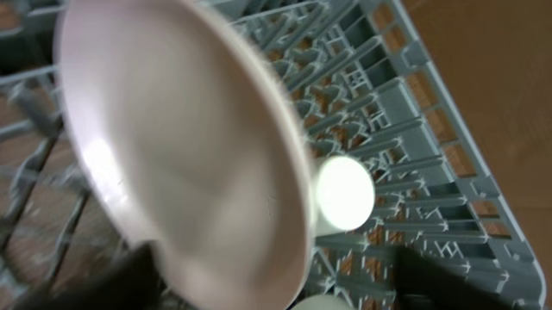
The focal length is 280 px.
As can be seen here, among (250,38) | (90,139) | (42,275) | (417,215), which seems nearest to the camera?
(90,139)

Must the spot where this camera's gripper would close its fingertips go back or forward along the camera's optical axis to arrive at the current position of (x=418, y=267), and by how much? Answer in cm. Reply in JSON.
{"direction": "back", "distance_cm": 2.1}

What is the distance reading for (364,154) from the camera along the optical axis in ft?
1.170

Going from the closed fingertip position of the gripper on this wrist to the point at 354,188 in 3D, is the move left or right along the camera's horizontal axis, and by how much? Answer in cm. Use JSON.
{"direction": "right", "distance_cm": 6.3}

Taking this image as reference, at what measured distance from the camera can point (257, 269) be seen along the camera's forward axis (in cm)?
15.1

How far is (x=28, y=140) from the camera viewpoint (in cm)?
21.6

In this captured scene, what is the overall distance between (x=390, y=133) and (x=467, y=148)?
0.093 meters

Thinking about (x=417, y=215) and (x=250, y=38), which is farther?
(x=417, y=215)

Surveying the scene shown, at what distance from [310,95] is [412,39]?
0.452ft

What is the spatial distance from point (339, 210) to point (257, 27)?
24.2 centimetres

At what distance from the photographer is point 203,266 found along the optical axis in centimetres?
17.9

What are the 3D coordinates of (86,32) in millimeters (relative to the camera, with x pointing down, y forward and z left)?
(-61, 139, 93)

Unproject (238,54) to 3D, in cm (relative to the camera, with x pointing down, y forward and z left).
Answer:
(-3.5, 9.7, 1.2)

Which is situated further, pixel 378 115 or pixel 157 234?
pixel 378 115

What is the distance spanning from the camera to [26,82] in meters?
0.218

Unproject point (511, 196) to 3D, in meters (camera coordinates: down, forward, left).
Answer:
(0.073, 0.468, -0.403)

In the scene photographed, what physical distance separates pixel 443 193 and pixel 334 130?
0.188 m

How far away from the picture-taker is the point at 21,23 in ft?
0.585

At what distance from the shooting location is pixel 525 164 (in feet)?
1.413

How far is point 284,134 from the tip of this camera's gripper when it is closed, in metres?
0.042

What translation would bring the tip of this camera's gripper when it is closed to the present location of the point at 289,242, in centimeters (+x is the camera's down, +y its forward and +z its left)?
(0.5, 3.1, -0.7)

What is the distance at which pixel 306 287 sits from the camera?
0.294m

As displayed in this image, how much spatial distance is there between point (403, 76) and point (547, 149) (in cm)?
25.1

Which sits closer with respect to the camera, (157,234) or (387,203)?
(157,234)

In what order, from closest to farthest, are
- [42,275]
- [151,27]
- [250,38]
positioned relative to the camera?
[151,27] < [42,275] < [250,38]

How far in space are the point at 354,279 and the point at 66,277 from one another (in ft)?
0.835

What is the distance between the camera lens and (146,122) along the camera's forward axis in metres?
0.165
